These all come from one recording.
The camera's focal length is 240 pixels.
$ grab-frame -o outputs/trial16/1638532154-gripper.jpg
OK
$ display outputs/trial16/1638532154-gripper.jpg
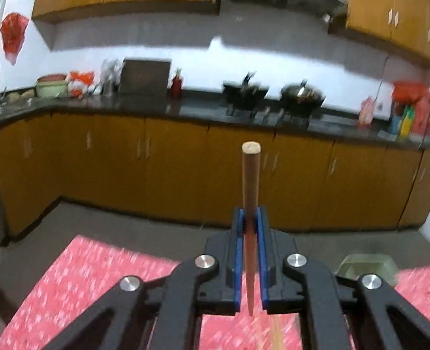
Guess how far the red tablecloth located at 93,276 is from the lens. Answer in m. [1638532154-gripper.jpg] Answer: It's 0.41m away.
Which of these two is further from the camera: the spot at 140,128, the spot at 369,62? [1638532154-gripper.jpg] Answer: The spot at 369,62 is further away.
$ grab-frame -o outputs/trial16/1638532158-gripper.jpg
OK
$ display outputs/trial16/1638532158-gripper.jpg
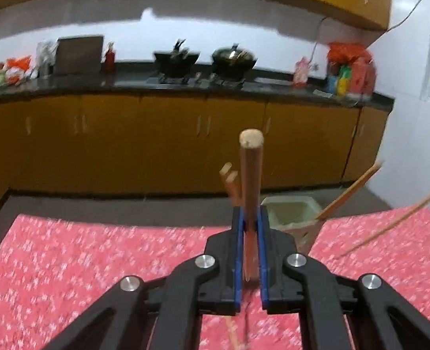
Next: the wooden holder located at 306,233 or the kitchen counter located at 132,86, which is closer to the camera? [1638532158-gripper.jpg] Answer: The wooden holder is closer.
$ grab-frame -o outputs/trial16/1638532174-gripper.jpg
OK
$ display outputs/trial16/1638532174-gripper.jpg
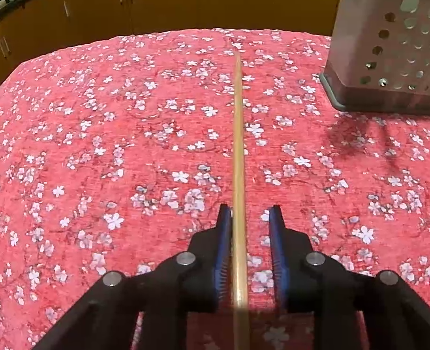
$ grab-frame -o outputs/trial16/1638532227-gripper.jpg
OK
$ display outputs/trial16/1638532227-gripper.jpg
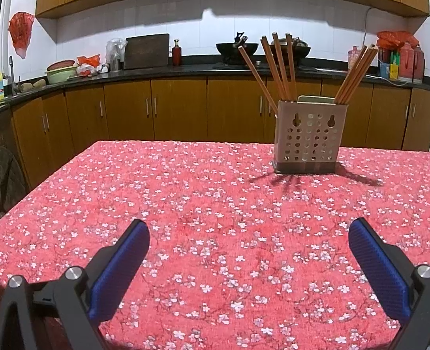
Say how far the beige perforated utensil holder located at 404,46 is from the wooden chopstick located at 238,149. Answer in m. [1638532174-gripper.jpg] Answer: Somewhere around 0.15m.
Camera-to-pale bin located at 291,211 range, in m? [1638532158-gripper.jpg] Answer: Roughly 0.38m from the viewpoint.
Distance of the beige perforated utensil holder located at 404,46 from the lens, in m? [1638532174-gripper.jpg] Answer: Somewhere near 0.12m.
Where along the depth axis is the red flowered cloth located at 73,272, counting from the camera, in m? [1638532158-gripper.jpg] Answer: 0.35m.
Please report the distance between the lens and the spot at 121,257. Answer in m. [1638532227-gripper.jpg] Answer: Somewhere near 0.09m.
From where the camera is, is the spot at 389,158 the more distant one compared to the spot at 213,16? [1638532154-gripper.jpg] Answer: no
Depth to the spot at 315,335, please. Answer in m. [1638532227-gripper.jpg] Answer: About 0.17m from the camera.
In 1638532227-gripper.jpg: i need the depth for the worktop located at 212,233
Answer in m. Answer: That's 0.31m.
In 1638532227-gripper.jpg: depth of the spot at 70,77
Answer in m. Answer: Roughly 1.78m.
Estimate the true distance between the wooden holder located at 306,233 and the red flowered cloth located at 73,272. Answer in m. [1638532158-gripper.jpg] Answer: About 0.40m.
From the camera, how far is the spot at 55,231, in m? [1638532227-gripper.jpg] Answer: It's roughly 0.30m from the lens.
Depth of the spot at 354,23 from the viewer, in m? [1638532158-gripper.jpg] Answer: It's about 1.61m away.
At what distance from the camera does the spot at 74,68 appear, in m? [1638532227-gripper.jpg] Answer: It's 1.80m away.
